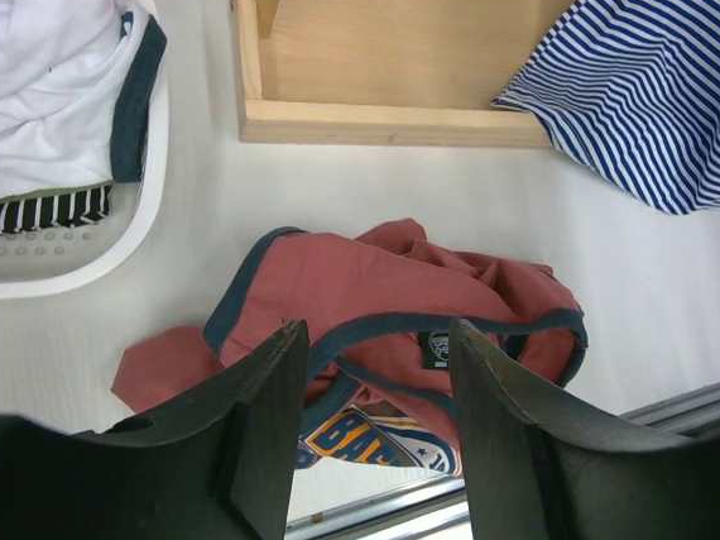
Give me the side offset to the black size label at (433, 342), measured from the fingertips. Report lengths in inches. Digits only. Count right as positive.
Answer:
1.7
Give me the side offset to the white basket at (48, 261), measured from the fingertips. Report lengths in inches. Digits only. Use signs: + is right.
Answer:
-9.4
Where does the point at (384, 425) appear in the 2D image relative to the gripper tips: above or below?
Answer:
below
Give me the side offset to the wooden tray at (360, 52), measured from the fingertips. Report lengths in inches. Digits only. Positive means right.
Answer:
-0.7
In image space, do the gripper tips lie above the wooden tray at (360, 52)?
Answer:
no
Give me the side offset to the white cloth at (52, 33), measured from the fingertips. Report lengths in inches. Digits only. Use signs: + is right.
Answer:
-6.7
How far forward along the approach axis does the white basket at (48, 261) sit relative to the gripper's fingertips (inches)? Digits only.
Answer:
5.8
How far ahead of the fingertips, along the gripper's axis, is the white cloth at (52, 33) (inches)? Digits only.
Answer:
6.8
